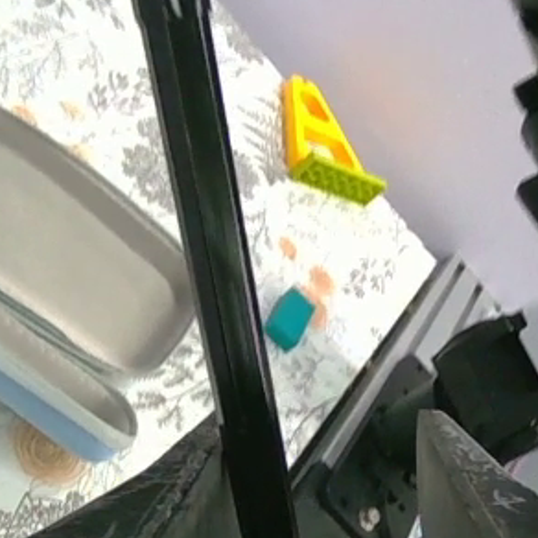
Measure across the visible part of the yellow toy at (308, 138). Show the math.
True size ≈ 11.8 cm
Edges: (282, 101), (354, 202)
Apparent size = √((354 − 282)² + (202 − 101)²) = 124 px
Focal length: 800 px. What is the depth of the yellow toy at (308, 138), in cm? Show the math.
Distance = focal length × true size ÷ apparent size = 800 × 11.8 ÷ 124 = 76.1 cm
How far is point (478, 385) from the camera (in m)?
0.504
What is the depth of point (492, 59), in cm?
74.3
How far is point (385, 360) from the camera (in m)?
0.646
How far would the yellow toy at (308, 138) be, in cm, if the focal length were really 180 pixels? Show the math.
Distance = focal length × true size ÷ apparent size = 180 × 11.8 ÷ 124 = 17.1 cm
